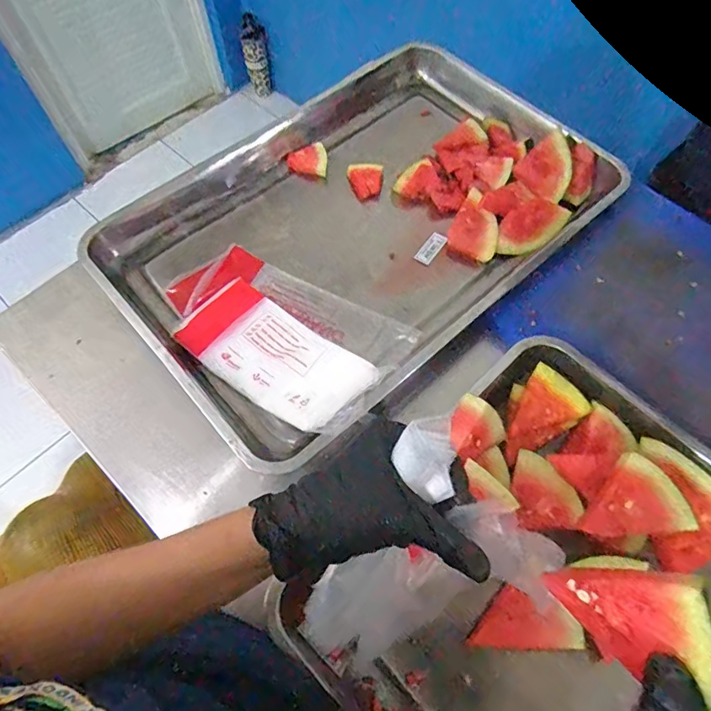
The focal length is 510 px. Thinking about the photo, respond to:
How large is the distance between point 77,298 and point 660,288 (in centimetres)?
69.9

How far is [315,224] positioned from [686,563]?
55.1 cm

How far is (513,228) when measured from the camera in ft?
2.04

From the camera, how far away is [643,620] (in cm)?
20.5

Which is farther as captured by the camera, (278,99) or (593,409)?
(278,99)

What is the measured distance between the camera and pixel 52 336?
60.0 cm

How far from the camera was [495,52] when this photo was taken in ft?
2.51

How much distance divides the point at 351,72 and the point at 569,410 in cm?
56.1

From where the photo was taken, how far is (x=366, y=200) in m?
0.69

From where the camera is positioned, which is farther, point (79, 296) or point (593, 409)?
point (79, 296)

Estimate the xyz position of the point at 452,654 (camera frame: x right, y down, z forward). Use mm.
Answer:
(84, 258, 436)

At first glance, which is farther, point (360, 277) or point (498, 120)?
point (498, 120)

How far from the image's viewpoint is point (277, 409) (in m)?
0.52

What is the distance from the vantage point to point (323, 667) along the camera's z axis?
1.326 ft

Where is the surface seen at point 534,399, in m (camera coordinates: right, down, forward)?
(0.177, 0.044, 0.500)

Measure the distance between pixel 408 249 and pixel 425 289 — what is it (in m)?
0.07

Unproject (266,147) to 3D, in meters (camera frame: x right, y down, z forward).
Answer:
(-0.122, -0.286, 0.695)

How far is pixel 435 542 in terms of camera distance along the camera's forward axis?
0.969 ft

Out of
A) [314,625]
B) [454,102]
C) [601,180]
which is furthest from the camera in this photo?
[454,102]

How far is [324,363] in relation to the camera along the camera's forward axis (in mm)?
548

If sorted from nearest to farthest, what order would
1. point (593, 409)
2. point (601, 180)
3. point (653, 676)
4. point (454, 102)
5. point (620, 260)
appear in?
point (653, 676) < point (593, 409) < point (620, 260) < point (601, 180) < point (454, 102)

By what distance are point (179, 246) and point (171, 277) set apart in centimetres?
4.7

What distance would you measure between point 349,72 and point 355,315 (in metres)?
0.38
